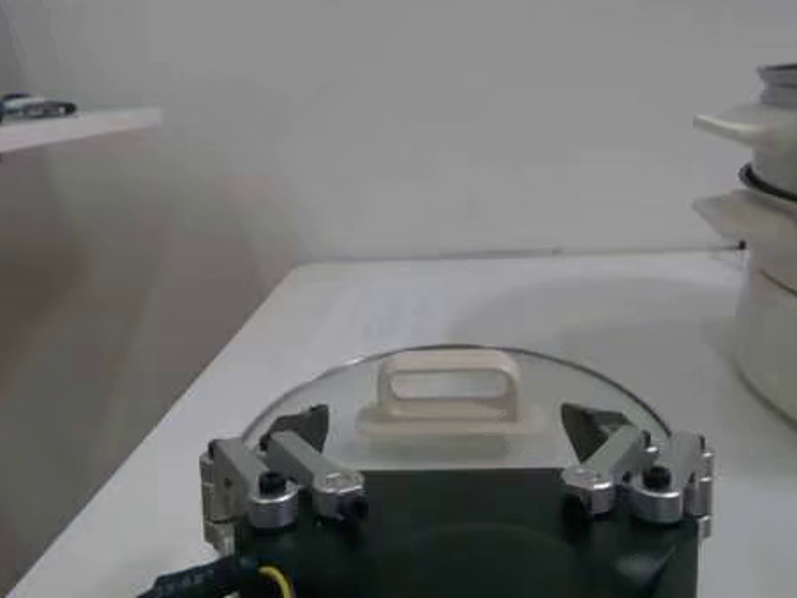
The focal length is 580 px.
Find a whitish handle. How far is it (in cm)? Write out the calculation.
Location: (413, 364)
Edges: (378, 385), (517, 385)
Apparent size = 517 − 378 = 139 px
Physical size ≈ 8.6 cm
Depth = focal length × physical size / apparent size = 580 × 8.6 / 139 = 35.9 cm
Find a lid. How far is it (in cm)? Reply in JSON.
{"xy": [436, 408], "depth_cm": 37.0}
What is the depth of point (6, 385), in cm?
92.9
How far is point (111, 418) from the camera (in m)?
0.93
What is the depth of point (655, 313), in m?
0.57
